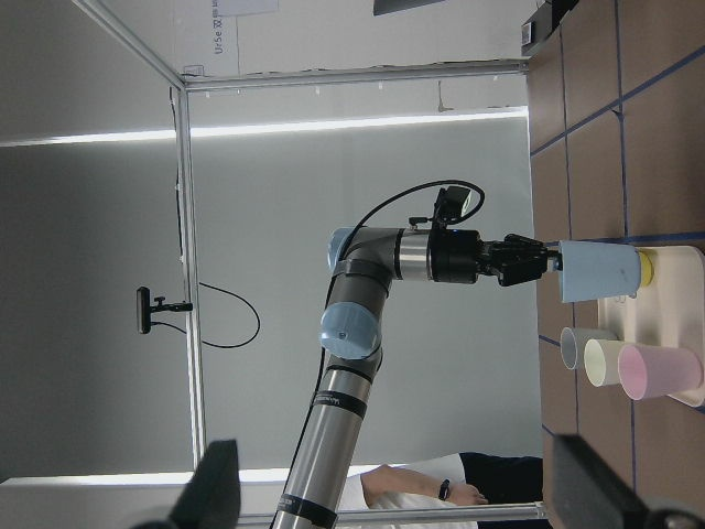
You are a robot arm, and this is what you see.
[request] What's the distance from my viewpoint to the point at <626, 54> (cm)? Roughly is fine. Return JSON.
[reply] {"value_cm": 84}
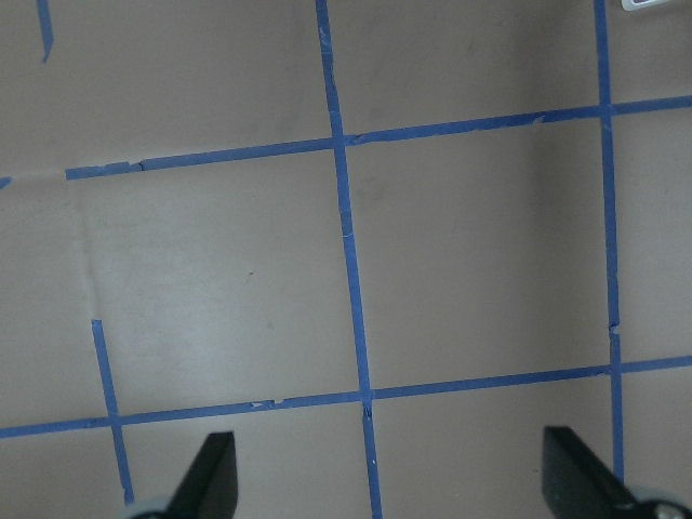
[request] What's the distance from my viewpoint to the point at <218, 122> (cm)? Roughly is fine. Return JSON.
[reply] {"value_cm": 45}
